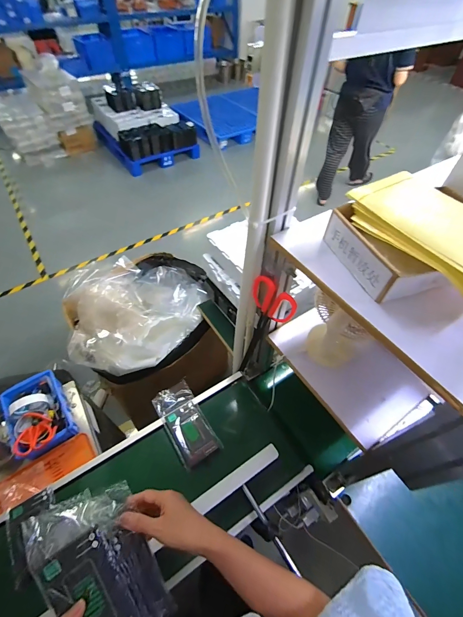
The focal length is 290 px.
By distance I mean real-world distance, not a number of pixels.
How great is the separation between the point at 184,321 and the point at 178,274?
262 mm

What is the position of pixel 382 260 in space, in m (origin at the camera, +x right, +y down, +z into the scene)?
(0.207, -0.065, 0.402)

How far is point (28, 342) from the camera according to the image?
1951mm

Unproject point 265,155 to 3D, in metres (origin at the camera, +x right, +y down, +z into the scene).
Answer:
(0.048, -0.212, 0.405)

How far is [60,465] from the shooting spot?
717 mm

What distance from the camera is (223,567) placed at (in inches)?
15.81

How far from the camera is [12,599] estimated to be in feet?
1.728

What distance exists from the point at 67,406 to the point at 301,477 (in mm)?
626

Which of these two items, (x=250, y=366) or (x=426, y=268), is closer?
(x=426, y=268)

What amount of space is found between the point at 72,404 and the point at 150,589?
0.544 m

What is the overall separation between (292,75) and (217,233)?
1.755 ft

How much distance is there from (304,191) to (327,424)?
7.699 ft

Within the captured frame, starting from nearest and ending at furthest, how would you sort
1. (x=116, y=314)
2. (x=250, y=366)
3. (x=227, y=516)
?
(x=227, y=516) < (x=250, y=366) < (x=116, y=314)

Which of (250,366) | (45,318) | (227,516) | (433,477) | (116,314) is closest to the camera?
(433,477)

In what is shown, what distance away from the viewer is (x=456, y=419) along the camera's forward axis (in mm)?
364

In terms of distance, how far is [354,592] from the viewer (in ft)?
1.102

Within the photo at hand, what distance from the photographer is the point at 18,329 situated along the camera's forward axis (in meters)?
1.918

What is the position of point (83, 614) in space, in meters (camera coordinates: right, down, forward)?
(-0.179, 0.371, 0.355)

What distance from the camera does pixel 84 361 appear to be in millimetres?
1029

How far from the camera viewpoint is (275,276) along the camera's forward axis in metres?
0.575

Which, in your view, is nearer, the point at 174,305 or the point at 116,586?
the point at 116,586

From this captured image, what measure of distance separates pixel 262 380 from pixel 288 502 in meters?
0.409

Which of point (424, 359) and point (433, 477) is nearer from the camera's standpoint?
point (424, 359)
